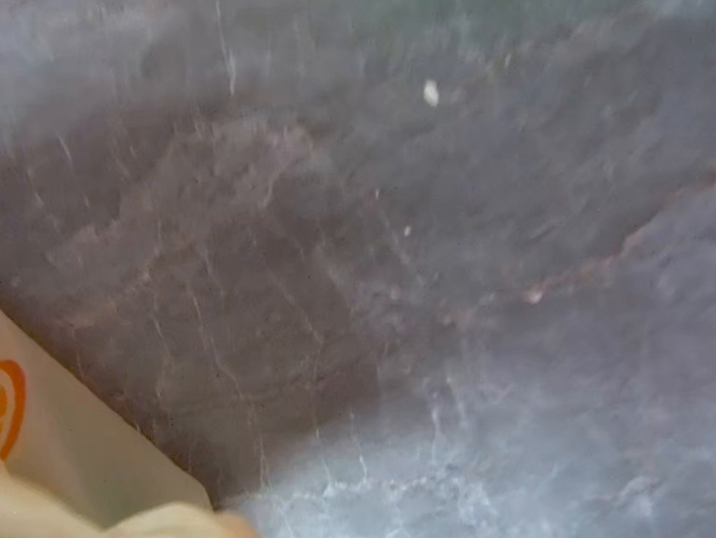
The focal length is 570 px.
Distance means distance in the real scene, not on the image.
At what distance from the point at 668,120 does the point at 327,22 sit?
0.103 meters

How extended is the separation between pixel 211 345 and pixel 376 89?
92mm

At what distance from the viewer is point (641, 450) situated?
0.177 meters

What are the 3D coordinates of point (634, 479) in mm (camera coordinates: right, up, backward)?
(76, -57, -177)

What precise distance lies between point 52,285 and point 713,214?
20.3 cm

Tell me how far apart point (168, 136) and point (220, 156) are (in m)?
0.019

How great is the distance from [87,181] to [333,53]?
9.1 centimetres

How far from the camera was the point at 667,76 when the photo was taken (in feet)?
0.605

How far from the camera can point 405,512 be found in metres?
0.177

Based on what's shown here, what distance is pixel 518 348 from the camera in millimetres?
180

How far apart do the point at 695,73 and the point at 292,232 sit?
4.78 inches

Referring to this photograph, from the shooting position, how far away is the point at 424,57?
0.186m

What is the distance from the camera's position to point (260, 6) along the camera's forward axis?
18.7 cm

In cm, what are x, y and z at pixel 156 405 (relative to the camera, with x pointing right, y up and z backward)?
(-6.7, -4.2, -17.9)

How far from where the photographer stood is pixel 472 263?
0.595 ft

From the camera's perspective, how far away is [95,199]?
0.604 feet

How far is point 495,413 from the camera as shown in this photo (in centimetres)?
17.8

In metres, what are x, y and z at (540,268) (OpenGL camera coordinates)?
(0.051, 0.000, -0.181)
